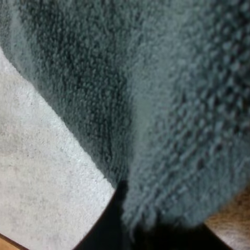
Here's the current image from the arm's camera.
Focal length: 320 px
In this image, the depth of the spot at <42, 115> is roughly 23cm.
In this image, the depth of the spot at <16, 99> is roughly 25cm.
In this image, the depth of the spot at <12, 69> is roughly 24cm.
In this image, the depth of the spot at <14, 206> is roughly 28cm.
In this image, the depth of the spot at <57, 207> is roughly 23cm.
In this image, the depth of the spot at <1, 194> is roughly 29cm.
